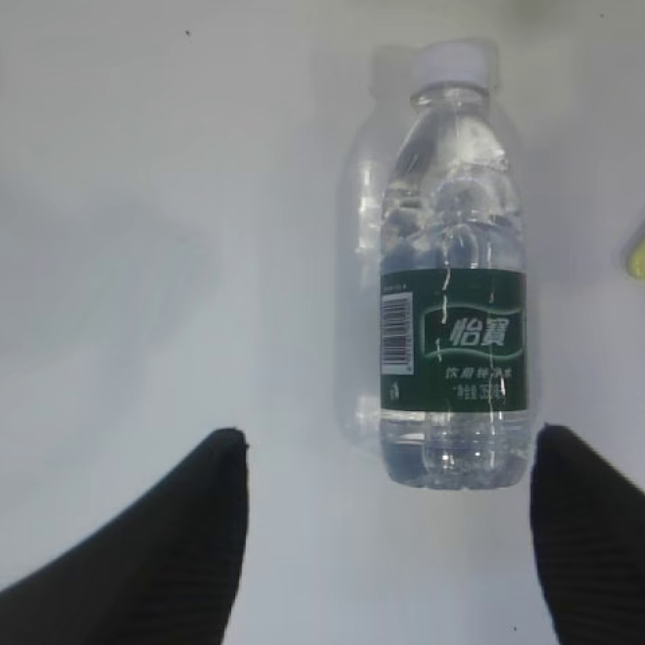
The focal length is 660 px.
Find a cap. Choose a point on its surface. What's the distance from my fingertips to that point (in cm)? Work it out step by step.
Where the fingertips would meet: pixel (390, 475), depth ~ 12.0 cm
Cap: pixel (453, 61), depth ~ 27.0 cm
Forward = object depth - fingertip depth = 27.0 - 12.0 = 15.0 cm
Right of the fingertips ~ 2.8 cm
Down from the fingertips ~ -12.9 cm
Straight-line distance = sqrt(forward**2 + right**2 + down**2) = sqrt(15.0**2 + 2.8**2 + (-12.9)**2) = 20.0 cm
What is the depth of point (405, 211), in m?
0.261
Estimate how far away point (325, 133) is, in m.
0.307
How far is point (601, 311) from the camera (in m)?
0.307
